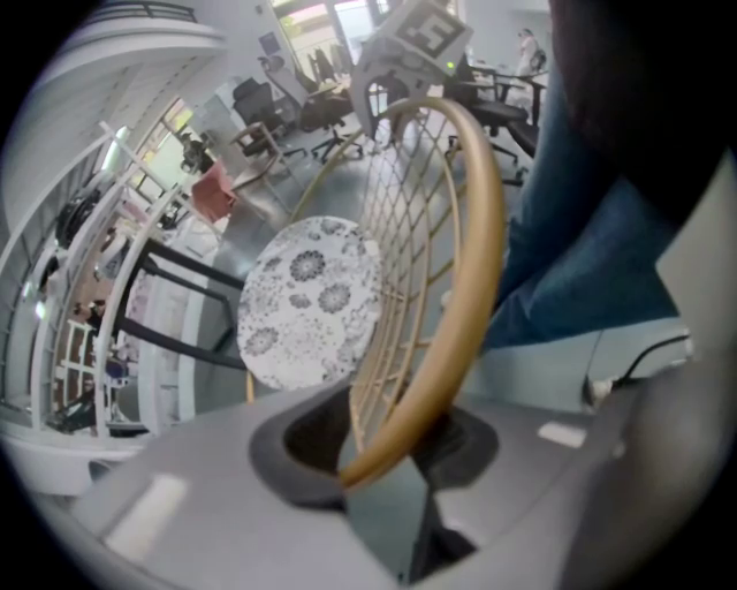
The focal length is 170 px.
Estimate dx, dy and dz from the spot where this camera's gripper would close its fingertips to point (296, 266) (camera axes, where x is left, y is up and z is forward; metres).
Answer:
(0.182, 0.121, 0.279)

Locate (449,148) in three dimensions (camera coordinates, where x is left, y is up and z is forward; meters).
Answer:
(-0.779, 1.440, 1.300)

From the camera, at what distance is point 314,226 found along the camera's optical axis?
379mm

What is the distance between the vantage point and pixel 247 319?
14.13 inches

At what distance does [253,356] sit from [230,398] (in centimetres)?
93.0

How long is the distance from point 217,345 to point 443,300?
1423mm

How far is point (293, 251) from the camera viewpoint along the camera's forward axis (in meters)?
0.387

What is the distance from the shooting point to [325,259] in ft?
1.278

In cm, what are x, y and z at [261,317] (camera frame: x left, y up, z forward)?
(25.1, -5.2, 36.4)

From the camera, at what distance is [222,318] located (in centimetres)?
100.5

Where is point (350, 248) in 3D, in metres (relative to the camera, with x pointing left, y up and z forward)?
(0.043, 0.106, 0.382)

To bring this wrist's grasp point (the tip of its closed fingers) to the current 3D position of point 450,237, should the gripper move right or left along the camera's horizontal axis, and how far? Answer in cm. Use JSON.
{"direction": "right", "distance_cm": 49.6}

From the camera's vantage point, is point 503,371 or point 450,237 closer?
point 503,371

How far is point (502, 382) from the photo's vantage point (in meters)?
0.606

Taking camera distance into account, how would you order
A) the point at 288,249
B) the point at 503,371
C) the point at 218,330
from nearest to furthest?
1. the point at 288,249
2. the point at 503,371
3. the point at 218,330

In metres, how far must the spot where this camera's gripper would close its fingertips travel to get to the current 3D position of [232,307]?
1.329

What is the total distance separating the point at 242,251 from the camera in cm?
133.0

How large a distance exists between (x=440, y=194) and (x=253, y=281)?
136.6cm

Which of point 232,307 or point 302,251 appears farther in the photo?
point 232,307

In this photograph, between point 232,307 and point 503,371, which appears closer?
point 503,371

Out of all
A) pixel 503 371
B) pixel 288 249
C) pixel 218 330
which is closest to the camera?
pixel 288 249

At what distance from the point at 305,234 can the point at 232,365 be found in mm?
777

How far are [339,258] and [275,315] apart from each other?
0.194m

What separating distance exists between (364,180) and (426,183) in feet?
1.720

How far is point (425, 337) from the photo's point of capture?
2.558ft

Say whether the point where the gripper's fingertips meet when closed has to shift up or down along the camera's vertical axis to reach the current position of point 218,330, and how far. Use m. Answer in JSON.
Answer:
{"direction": "down", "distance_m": 0.193}

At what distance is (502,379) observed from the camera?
0.610 meters
